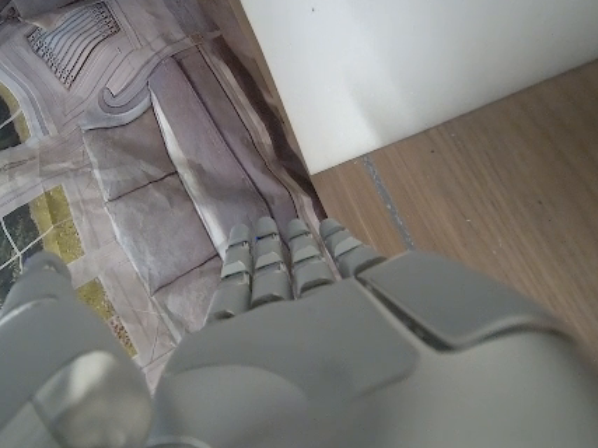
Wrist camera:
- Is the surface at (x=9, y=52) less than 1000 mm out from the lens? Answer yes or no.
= Yes
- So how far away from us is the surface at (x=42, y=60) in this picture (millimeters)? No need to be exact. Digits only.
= 606
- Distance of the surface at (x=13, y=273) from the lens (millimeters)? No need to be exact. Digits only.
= 489
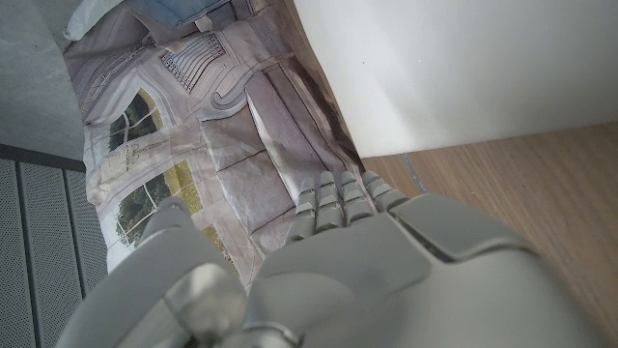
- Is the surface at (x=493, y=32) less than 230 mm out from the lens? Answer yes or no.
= Yes
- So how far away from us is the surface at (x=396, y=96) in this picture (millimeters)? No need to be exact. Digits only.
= 246
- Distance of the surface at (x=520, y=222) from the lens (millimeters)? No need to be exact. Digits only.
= 162
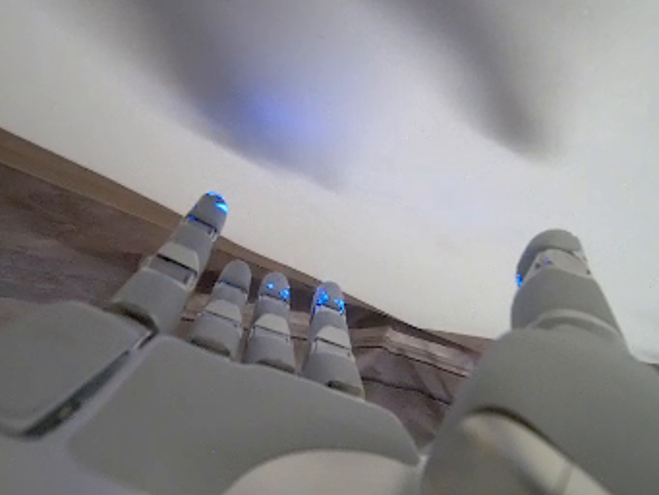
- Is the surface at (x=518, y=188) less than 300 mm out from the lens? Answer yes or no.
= Yes
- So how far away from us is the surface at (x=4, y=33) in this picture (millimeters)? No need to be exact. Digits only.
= 189
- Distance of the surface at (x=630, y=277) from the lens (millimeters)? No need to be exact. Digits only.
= 238
